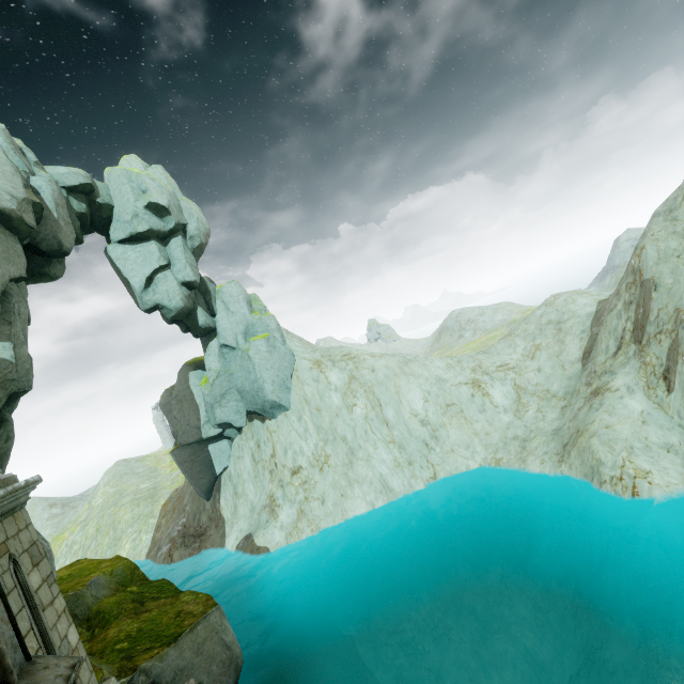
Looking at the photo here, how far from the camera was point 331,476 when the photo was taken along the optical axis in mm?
24016

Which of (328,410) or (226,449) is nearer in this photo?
(328,410)

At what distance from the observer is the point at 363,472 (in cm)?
2350

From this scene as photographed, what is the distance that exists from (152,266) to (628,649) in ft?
101

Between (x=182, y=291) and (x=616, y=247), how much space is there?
167 ft

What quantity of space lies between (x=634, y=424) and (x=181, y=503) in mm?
35413

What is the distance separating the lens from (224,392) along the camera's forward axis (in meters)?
27.1

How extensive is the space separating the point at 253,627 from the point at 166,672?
14.4 metres

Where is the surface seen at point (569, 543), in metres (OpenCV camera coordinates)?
(11.02, 9.77, 16.59)

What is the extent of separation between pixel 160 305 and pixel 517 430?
25128mm

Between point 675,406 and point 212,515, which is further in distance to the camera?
point 212,515

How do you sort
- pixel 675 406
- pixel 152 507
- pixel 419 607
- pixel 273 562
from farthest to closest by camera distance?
pixel 152 507 → pixel 273 562 → pixel 419 607 → pixel 675 406

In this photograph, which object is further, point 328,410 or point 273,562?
point 328,410

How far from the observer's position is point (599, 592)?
14.9 meters

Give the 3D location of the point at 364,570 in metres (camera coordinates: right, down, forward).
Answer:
(1.40, 13.88, 20.80)

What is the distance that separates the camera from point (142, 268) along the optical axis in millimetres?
22922

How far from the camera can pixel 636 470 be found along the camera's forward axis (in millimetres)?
14516

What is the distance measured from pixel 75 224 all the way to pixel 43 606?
21.8m

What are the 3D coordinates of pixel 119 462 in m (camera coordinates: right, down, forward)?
(-33.29, 17.96, 51.09)

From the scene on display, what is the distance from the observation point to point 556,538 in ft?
56.0

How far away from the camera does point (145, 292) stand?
23062 mm

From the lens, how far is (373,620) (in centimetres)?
1912

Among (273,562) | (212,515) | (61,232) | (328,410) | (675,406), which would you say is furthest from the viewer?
(212,515)
